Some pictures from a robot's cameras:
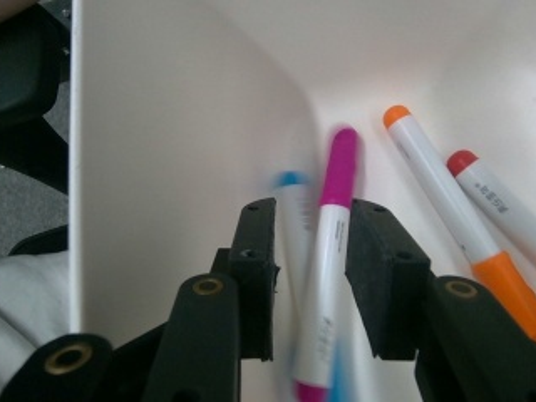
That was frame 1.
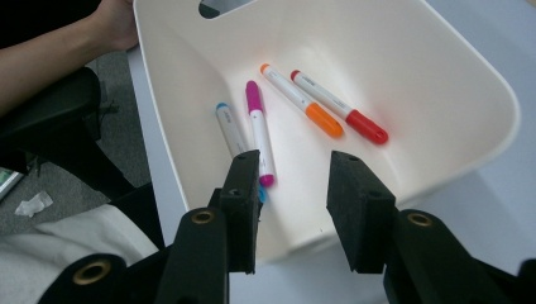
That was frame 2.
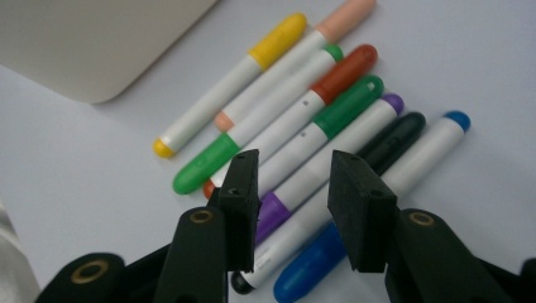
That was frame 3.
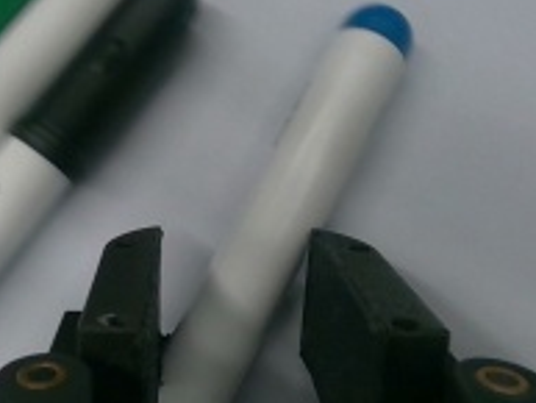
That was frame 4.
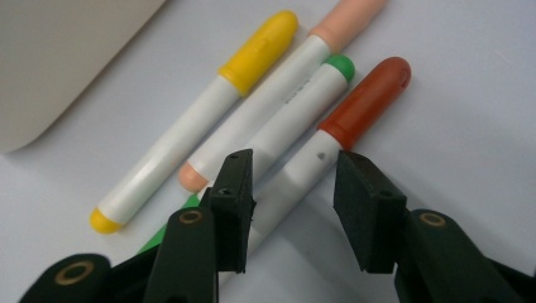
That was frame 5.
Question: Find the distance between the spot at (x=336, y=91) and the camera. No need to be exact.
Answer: Approx. 12 centimetres.

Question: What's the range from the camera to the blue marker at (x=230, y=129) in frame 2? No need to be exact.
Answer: Approx. 30 centimetres.

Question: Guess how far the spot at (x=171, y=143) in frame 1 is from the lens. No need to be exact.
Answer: Approx. 9 centimetres.

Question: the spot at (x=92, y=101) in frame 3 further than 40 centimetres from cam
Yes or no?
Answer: No.

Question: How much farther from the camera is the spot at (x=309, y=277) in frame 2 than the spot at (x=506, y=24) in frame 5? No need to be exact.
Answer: 13 centimetres.

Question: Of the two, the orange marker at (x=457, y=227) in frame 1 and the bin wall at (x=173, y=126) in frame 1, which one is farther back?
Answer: The orange marker.

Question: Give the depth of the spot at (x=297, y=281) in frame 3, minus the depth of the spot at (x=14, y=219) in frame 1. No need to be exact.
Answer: -93 centimetres.

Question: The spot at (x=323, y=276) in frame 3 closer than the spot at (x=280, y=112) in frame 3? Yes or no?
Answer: Yes.

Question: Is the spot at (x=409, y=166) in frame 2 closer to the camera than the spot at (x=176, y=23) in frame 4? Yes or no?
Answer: No.

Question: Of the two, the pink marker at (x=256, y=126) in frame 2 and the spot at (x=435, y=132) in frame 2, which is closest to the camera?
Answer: The spot at (x=435, y=132) in frame 2.

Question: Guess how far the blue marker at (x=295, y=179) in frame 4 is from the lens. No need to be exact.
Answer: Approx. 12 centimetres.

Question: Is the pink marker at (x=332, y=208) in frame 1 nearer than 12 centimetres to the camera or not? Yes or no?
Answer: No.

